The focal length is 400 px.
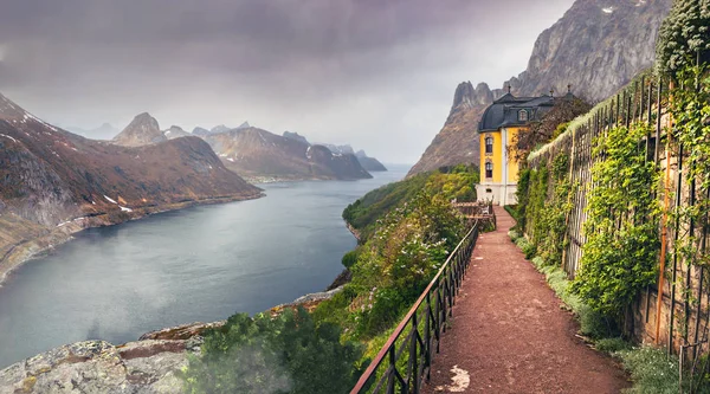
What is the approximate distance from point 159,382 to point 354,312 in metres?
8.29

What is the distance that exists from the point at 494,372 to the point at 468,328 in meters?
2.02

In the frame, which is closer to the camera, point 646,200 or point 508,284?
point 646,200

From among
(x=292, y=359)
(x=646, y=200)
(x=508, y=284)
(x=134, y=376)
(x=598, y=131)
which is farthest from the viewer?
(x=134, y=376)

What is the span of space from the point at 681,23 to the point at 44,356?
26.3 metres

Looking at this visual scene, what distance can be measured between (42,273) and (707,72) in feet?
227

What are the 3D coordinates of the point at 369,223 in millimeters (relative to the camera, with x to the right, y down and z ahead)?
(2676, 4710, 72062)

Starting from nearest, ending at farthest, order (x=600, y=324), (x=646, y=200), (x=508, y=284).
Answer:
(x=646, y=200)
(x=600, y=324)
(x=508, y=284)

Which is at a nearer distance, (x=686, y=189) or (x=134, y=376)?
(x=686, y=189)

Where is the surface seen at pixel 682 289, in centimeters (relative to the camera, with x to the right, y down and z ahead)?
(429, 121, 523)

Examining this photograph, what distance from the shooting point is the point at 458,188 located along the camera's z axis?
48.1 meters

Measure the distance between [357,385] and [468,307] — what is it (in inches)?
280

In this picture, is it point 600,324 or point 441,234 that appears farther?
point 441,234

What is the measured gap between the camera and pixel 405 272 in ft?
43.1

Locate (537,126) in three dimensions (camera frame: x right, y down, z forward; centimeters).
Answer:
(1224, -475, 2667)

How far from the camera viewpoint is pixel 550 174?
13.9 metres

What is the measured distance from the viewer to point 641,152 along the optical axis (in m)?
6.43

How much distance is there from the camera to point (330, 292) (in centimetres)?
2778

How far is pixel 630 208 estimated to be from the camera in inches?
257

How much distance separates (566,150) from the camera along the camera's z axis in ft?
39.1

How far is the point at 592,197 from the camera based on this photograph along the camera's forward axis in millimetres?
8062

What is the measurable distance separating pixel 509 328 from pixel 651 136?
4349 mm

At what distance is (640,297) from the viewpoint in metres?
6.46
